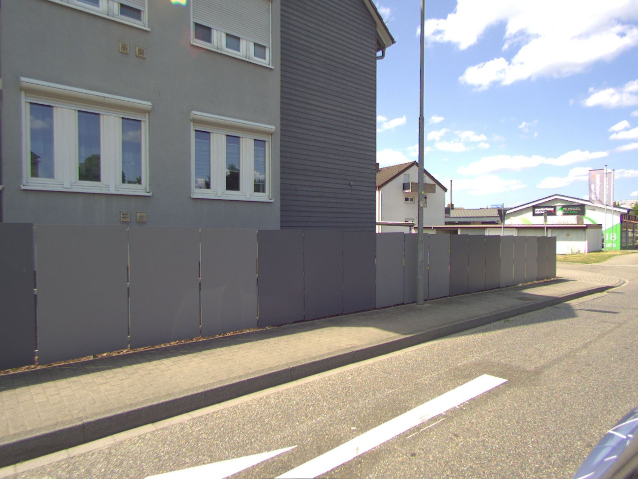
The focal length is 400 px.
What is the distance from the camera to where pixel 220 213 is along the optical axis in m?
7.37

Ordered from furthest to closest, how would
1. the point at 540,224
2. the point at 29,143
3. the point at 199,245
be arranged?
the point at 540,224 → the point at 29,143 → the point at 199,245

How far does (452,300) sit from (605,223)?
122 ft

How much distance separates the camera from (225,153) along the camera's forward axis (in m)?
7.51

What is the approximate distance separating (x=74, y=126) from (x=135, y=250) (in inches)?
105

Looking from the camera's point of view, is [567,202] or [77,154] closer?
[77,154]

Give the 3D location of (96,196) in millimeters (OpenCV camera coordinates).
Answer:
(-3466, -640, 6009)

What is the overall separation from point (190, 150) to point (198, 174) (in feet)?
1.47

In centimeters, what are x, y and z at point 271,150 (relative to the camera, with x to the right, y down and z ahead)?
(-99, -178, 812)

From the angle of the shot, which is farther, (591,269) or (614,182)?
(614,182)

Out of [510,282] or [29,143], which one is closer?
[29,143]

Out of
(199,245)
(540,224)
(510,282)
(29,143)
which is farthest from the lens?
(540,224)

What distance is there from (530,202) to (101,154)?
53.2m

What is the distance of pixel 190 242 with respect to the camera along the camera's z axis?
5.05 m

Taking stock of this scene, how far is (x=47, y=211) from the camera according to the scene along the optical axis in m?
5.59

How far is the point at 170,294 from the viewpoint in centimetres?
488

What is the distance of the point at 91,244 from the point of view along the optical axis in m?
4.29

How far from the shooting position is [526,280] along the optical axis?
12.5 meters

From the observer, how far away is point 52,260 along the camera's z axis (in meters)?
4.04

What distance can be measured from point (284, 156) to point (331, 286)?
4.20 metres

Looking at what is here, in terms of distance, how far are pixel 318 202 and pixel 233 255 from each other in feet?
17.4

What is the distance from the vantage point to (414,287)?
27.6 ft

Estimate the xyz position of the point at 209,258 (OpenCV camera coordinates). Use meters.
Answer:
(-1.48, 0.25, 5.25)
